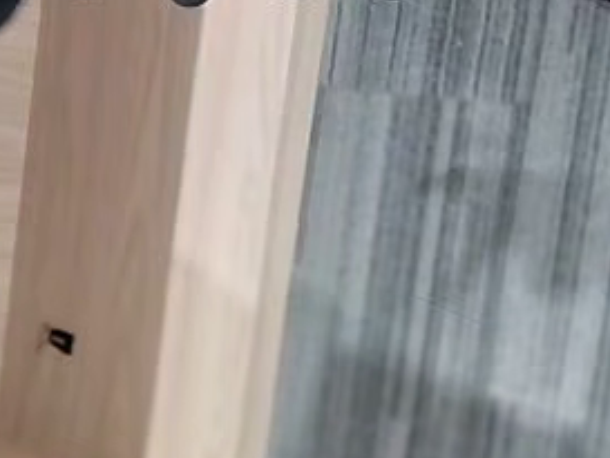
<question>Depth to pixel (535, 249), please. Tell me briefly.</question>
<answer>Approximately 636 mm.</answer>
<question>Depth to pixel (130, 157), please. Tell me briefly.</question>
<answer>Approximately 708 mm.</answer>
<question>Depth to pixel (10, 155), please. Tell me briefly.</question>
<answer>Approximately 764 mm.</answer>
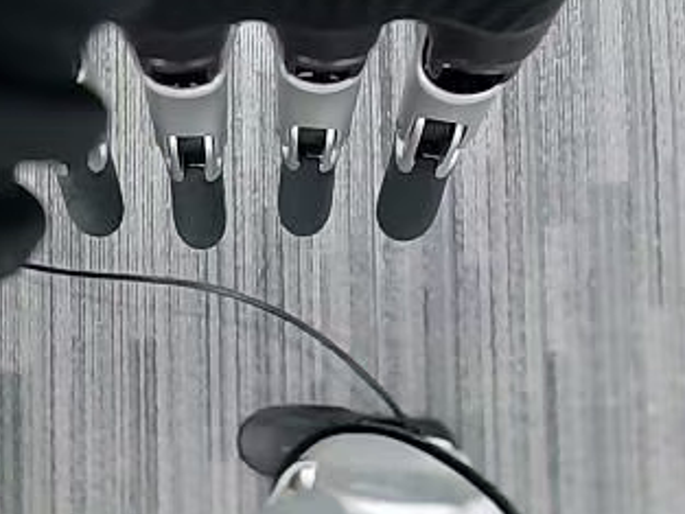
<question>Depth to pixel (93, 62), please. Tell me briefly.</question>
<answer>Approximately 680 mm.</answer>
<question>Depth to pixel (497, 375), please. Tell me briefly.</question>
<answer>Approximately 654 mm.</answer>
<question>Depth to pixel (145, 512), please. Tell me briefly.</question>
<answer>Approximately 579 mm.</answer>
